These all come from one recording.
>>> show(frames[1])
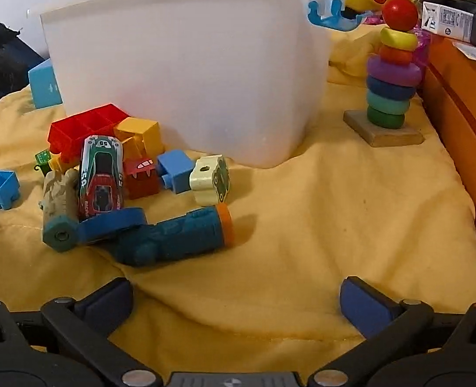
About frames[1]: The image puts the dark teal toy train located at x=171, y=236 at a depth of 15.9 cm.
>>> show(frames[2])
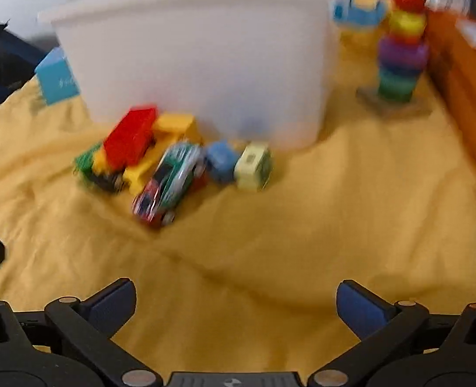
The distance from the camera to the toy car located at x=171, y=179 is 21.2 cm.
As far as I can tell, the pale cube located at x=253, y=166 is 22.1 cm from the camera.
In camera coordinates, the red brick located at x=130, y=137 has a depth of 23.0 cm.
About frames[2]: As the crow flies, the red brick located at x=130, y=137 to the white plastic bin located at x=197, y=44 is 8.3 cm.
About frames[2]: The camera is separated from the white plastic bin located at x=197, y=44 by 21.2 cm.
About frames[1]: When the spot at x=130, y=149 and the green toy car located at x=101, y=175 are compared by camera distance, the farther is the spot at x=130, y=149.
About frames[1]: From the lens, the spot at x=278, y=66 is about 19.1 cm away.
